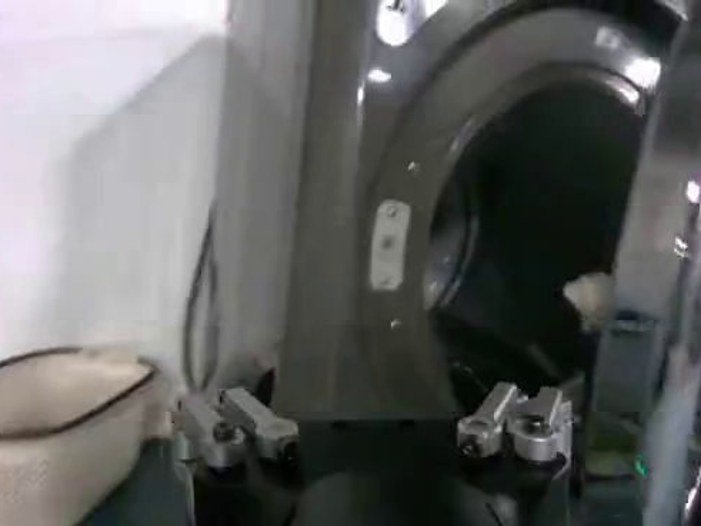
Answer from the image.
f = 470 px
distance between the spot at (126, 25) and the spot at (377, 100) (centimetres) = 88.7
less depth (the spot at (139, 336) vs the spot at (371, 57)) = spot at (371, 57)
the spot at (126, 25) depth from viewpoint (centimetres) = 103.7
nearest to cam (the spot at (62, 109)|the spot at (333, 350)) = spot at (333, 350)
